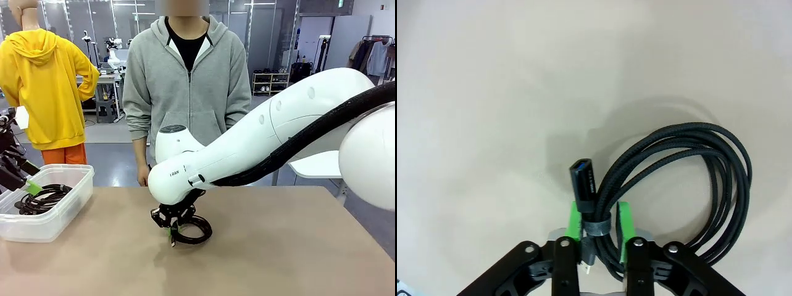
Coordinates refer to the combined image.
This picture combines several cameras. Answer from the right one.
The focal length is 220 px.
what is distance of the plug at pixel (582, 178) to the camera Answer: around 11.8 cm
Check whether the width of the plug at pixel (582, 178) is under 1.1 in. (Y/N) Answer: Y
